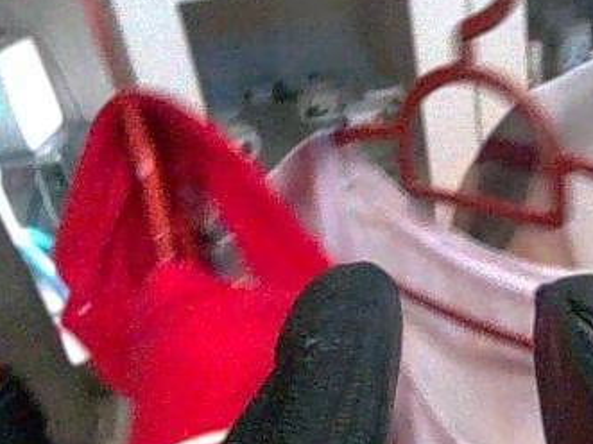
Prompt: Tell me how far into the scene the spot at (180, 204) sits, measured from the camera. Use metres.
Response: 0.321

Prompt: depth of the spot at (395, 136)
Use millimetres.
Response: 322

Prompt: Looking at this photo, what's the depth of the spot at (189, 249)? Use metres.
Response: 0.319

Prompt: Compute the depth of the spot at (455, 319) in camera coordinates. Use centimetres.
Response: 32.9

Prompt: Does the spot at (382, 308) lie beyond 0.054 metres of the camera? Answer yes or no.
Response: Yes

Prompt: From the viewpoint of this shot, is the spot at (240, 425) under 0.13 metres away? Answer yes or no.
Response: Yes

